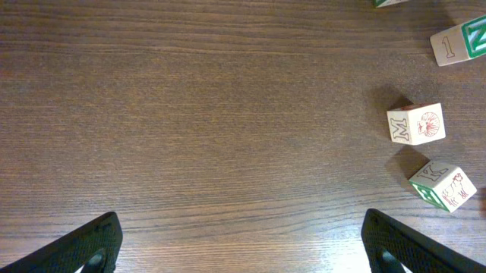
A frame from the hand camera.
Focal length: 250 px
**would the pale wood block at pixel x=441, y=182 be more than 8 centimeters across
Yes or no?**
No

